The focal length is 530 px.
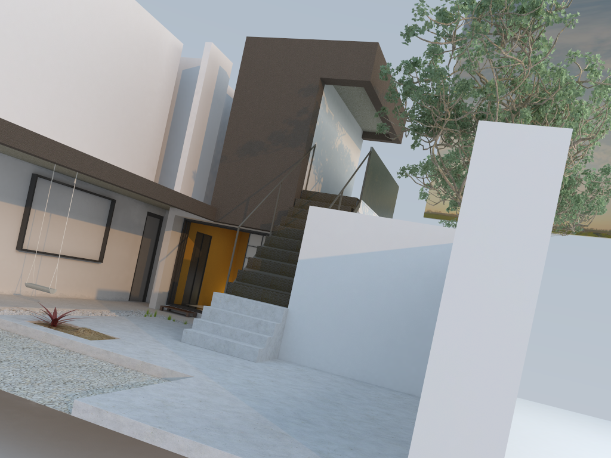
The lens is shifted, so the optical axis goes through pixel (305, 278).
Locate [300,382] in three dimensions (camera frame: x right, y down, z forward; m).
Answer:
(-0.06, 1.21, 6.12)

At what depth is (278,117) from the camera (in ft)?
33.5

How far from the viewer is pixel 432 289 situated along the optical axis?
6912 mm

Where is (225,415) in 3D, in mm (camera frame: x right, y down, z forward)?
(-629, 1070, 4126)

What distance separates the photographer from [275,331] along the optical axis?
7.27 meters

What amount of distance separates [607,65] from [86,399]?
2094 centimetres

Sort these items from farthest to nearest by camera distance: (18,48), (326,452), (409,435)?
(18,48), (409,435), (326,452)

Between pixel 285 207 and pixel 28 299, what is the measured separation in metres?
4.69

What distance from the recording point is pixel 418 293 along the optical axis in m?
6.97

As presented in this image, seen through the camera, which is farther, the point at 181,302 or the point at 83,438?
the point at 181,302

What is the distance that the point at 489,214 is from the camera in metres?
2.91

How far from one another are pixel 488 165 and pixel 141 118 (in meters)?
9.42

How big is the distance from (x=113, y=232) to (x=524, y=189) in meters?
9.38

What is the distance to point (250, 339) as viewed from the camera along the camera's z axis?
711cm

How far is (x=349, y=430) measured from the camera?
14.6 ft

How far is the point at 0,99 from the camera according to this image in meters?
7.90

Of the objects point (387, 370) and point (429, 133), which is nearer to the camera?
point (387, 370)

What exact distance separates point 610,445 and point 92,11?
12619 mm

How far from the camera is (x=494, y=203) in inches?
114

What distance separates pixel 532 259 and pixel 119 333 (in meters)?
5.51

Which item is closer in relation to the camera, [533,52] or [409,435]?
[409,435]

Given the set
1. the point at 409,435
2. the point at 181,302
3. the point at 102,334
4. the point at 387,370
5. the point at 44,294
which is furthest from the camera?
the point at 181,302

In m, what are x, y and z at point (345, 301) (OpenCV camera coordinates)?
(0.56, 0.31, 7.29)
